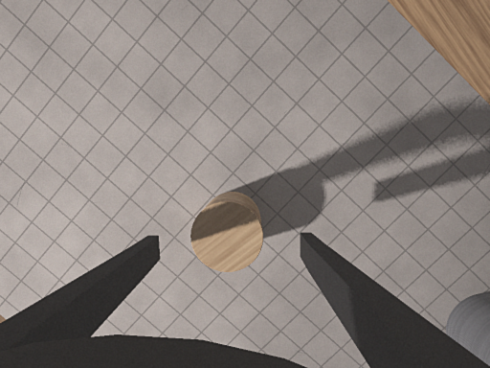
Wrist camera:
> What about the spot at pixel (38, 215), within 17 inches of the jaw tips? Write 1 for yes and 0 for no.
1
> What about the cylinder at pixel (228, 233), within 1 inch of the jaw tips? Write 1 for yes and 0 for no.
1
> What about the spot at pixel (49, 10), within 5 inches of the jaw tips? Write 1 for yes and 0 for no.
0
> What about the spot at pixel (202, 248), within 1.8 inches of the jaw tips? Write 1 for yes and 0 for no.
1
